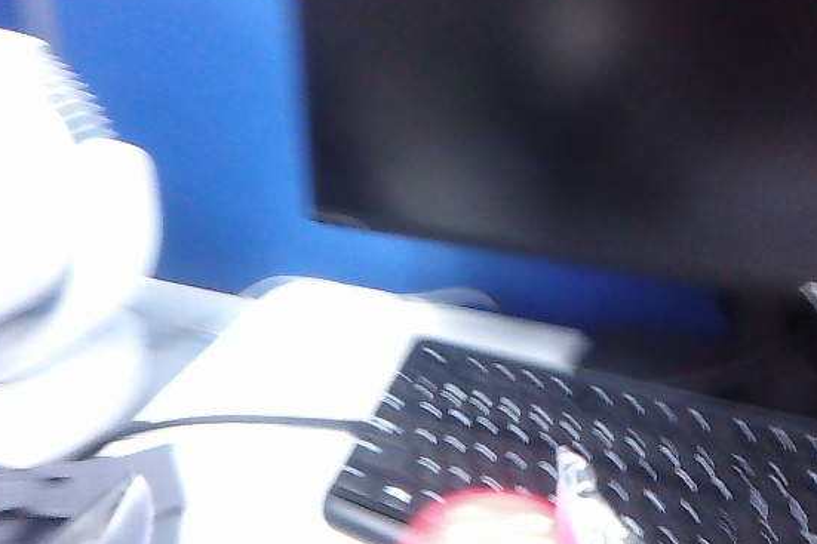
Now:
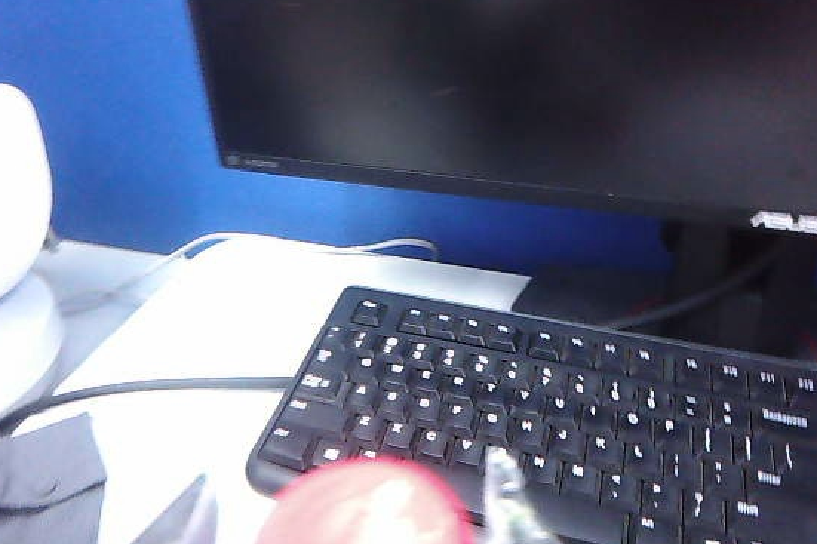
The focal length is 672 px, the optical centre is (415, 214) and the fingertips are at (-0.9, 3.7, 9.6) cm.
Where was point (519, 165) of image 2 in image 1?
[581, 228]
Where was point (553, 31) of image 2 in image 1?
[618, 107]
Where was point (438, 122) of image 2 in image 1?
[505, 186]
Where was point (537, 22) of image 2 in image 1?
[603, 98]
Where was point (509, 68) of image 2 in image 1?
[574, 139]
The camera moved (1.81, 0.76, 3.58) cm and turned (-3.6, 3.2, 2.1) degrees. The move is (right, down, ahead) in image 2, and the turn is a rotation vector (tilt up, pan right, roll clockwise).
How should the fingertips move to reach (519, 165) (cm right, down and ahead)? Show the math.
Same point in image 1: (581, 228)
Lens distortion: small
With the camera's turn undone = (581, 228) rotated by (3.6, -3.2, -2.1) degrees = (541, 180)
Shift in x = 541 - 519 = 22 px
Pixels from centre = 541 - 415 = 126 px
Depth = (focal length × move right - pixels from centre × move ahead) / shift = (672 × 1.81 - 126 × 3.58) / 22 = (1216.32 - 451.08) / 22 = 765.24 / 22 = 34.8 cm
Right of the camera = (x - centre x) × depth / focal length = (519 - 415) × 34.8 / 672 = 5.4 cm
Down from the camera = (y - centre y) × depth / focal length = (165 - 214) × 34.8 / 672 = -2.5 cm
From the fingertips = (right, down, depth) - fingertips = (5.4, -2.5, 34.8) - (-0.9, 3.7, 9.6) = (6.3, -6.2, 25.2) cm
Between the fingers? no
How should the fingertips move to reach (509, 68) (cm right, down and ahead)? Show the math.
Same point in image 1: (574, 139)
Lens distortion: small
With the camera's turn undone = (574, 139) rotated by (3.6, -3.2, -2.1) degrees = (533, 92)
Shift in x = 533 - 509 = 24 px
Pixels from centre = 533 - 415 = 118 px
Depth = (focal length × move right - pixels from centre × move ahead) / shift = (672 × 1.81 - 118 × 3.58) / 24 = (1216.32 - 422.44) / 24 = 793.88 / 24 = 33.1 cm
Right of the camera = (x - centre x) × depth / focal length = (509 - 415) × 33.1 / 672 = 4.6 cm
Down from the camera = (y - centre y) × depth / focal length = (68 - 214) × 33.1 / 672 = -7.2 cm
From the fingertips = (right, down, depth) - fingertips = (4.6, -7.2, 33.1) - (-0.9, 3.7, 9.6) = (5.5, -10.9, 23.5) cm
Between the fingers? no
